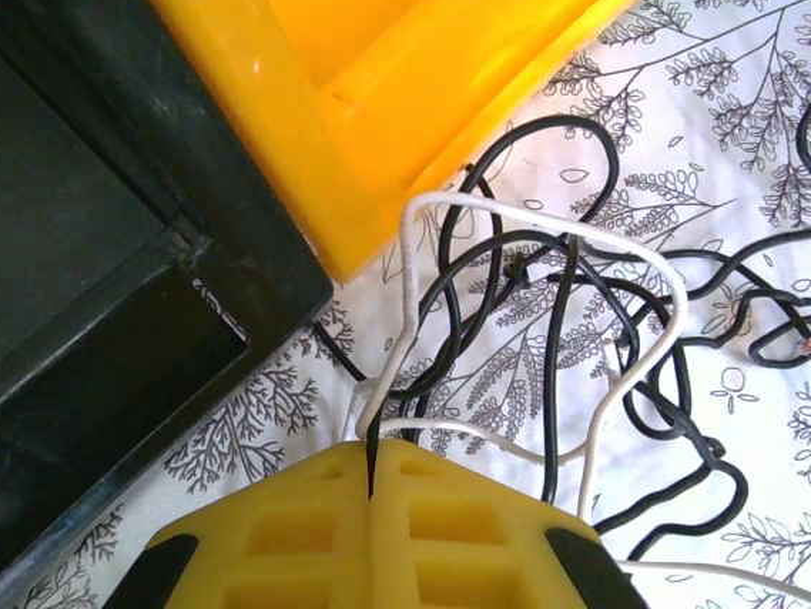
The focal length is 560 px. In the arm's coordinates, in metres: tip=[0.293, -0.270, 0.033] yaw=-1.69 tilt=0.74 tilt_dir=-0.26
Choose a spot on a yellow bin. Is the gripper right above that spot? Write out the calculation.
Yellow bin: at (352, 99)
Going straight down, the gripper lands at: (360, 464)
Error right in the picture: about -0.006 m
Error up in the picture: about 0.051 m
Picture right, in the arm's axes = (cos(yaw), sin(yaw)) = (cos(-1.69), sin(-1.69)) = (-0.119, -0.993)
Picture up, in the arm's axes = (-sin(yaw), cos(yaw)) = (0.993, -0.119)
Move = error right * picture right + error up * picture up = -0.006 * (-0.119, -0.993) + 0.051 * (0.993, -0.119) = (0.051, 0.000) m
Target = tip + move = (0.293, -0.270) + (0.051, 0.000) = (0.344, -0.270) m
Length of the move = sqrt(0.051^2 + 0.000^2) = 0.051 m
Lined up (within 0.02 m)? 0.051 >= 0.02, so no
